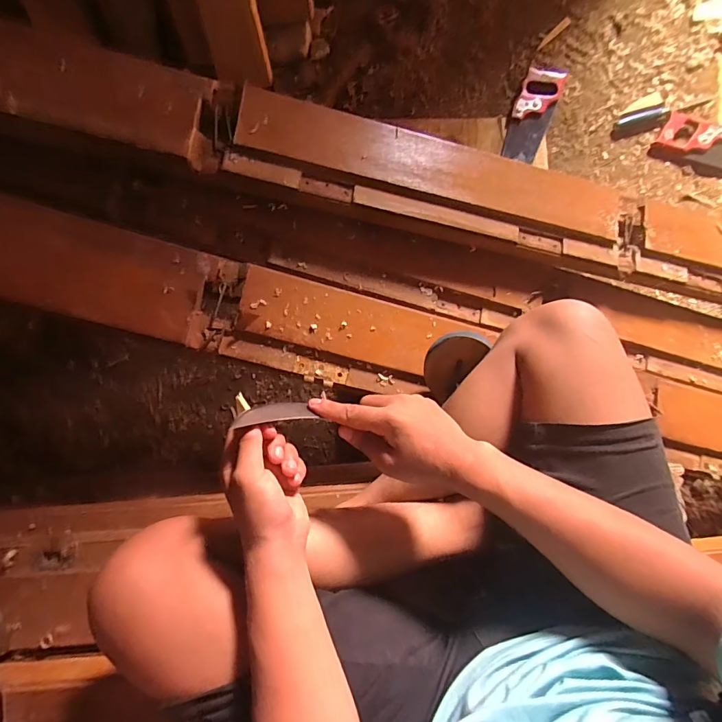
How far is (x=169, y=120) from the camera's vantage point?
0.550 meters

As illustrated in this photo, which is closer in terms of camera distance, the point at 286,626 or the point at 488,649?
the point at 286,626

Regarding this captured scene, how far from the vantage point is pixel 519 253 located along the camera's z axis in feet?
2.204

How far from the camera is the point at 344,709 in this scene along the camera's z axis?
318mm

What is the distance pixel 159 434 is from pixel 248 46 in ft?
2.874

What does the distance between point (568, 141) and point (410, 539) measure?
0.976 meters

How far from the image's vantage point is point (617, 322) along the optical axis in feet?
2.406

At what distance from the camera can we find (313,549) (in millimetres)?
404

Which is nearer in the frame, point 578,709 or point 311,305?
point 578,709

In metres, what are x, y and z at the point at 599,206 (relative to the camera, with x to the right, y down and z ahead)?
(0.388, -0.252, 0.687)

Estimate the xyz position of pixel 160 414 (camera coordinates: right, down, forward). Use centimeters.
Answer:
(-42.7, 11.3, 89.8)

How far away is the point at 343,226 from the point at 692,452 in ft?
2.185

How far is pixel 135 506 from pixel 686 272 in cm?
95.1

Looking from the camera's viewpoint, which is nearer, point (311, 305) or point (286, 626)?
point (286, 626)

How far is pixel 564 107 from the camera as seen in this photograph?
1000 millimetres

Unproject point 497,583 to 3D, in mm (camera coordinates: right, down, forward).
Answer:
(147, 239, 455)

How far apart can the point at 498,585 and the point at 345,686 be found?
8.03 inches

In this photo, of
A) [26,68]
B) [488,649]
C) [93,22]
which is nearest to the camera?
[488,649]

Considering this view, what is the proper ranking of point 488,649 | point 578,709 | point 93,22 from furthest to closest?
point 93,22
point 488,649
point 578,709

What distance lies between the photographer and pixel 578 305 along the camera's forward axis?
46.6cm

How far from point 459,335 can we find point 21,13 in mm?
1317

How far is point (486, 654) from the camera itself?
362 millimetres

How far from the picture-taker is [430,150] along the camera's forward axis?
63.1cm
